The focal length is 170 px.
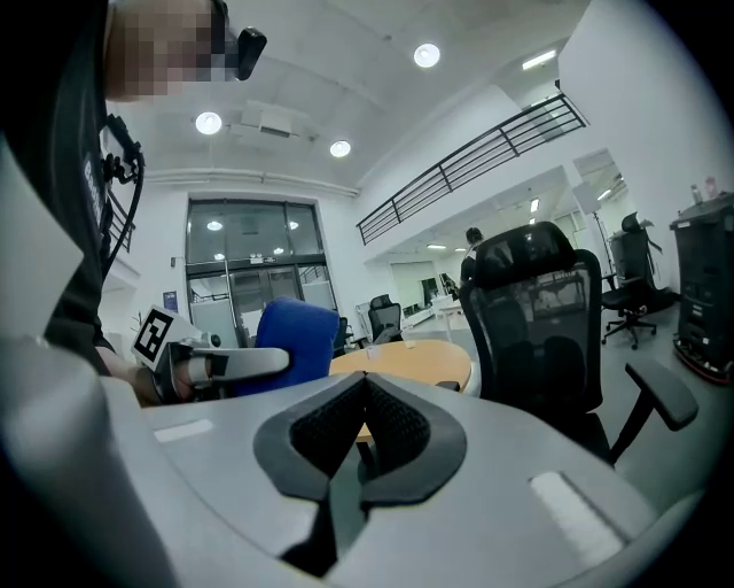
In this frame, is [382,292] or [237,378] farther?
[382,292]

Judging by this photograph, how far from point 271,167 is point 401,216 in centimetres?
375.0

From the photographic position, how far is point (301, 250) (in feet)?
15.056

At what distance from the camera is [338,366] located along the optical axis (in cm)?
110.8

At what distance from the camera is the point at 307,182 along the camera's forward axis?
4.368m

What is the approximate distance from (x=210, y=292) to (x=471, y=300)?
4.579m

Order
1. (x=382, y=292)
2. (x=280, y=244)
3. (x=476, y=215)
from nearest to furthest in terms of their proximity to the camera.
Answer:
1. (x=476, y=215)
2. (x=280, y=244)
3. (x=382, y=292)

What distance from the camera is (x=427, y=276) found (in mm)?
7346

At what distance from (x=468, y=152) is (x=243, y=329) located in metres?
6.104

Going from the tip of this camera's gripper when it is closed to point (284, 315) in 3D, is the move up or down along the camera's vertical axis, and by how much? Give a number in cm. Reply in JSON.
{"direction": "up", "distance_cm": 2.3}

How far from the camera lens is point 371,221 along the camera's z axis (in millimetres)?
5142

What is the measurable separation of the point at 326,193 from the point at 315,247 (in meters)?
1.855

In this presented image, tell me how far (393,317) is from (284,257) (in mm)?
3353

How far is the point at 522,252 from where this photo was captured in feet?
1.532

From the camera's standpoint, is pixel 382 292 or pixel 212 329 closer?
pixel 212 329

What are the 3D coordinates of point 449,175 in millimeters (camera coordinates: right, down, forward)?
(1750, -2410, 3169)

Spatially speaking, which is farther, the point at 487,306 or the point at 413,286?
the point at 413,286

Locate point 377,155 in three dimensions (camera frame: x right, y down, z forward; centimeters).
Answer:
(29.2, -390.1, 443.8)

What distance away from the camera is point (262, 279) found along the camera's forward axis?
3782 millimetres

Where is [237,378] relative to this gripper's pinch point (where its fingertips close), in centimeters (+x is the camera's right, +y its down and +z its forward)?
(-11.0, 3.0, 1.7)

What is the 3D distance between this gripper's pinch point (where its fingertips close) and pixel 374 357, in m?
1.101

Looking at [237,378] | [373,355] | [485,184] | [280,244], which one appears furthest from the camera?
[280,244]

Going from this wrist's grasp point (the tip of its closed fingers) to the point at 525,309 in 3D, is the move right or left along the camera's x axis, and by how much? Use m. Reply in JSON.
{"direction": "right", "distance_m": 0.549}

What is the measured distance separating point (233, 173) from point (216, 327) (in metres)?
3.588

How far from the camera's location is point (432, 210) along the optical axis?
11.812ft

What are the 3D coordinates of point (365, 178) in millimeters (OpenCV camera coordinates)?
(-91, -3474, 5047)

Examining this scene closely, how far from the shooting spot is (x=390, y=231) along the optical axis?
4618mm
